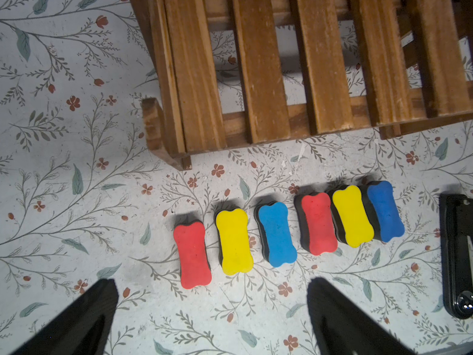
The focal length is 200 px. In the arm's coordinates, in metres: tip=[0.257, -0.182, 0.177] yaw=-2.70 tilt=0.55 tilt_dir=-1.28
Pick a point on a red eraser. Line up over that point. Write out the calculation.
Red eraser: pixel (189, 234)
Spot straight below the gripper: (197, 230)
Error right in the picture ≈ -0.010 m
Error up in the picture ≈ -0.004 m
Picture right, in the arm's axes = (cos(yaw), sin(yaw)) = (cos(-2.70), sin(-2.70)) = (-0.904, -0.427)
Picture up, in the arm's axes = (-sin(yaw), cos(yaw)) = (0.427, -0.904)
Move = error right × picture right + error up × picture up = -0.010 × (-0.904, -0.427) + (-0.004) × (0.427, -0.904) = (0.007, 0.008) m
New position = tip + move = (0.257, -0.182) + (0.007, 0.008) = (0.264, -0.174) m
Length of the move = √(0.007² + 0.008²) = 0.011 m
Lined up before moving (within 0.02 m)? 0.011 < 0.02, so yes
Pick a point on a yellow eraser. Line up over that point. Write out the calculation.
Yellow eraser: pixel (236, 257)
Spot straight below the gripper: (197, 230)
Error right in the picture ≈ 0.045 m
Error up in the picture ≈ -0.030 m
Picture right, in the arm's axes = (cos(yaw), sin(yaw)) = (cos(-2.70), sin(-2.70)) = (-0.904, -0.427)
Picture up, in the arm's axes = (-sin(yaw), cos(yaw)) = (0.427, -0.904)
Move = error right × picture right + error up × picture up = 0.045 × (-0.904, -0.427) + (-0.030) × (0.427, -0.904) = (-0.053, 0.008) m
New position = tip + move = (0.257, -0.182) + (-0.053, 0.008) = (0.204, -0.174) m
Length of the move = √((-0.053)² + 0.008²) = 0.054 m
Lined up before moving (within 0.02 m)? 0.054 ≥ 0.02, so no
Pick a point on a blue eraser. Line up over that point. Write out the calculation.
Blue eraser: pixel (278, 249)
Spot straight below the gripper: (197, 230)
Error right in the picture ≈ 0.097 m
Error up in the picture ≈ -0.024 m
Picture right, in the arm's axes = (cos(yaw), sin(yaw)) = (cos(-2.70), sin(-2.70)) = (-0.904, -0.427)
Picture up, in the arm's axes = (-sin(yaw), cos(yaw)) = (0.427, -0.904)
Move = error right × picture right + error up × picture up = 0.097 × (-0.904, -0.427) + (-0.024) × (0.427, -0.904) = (-0.098, -0.020) m
New position = tip + move = (0.257, -0.182) + (-0.098, -0.020) = (0.159, -0.202) m
Length of the move = √((-0.098)² + (-0.020)²) = 0.100 m
Lined up before moving (within 0.02 m)? 0.100 ≥ 0.02, so no
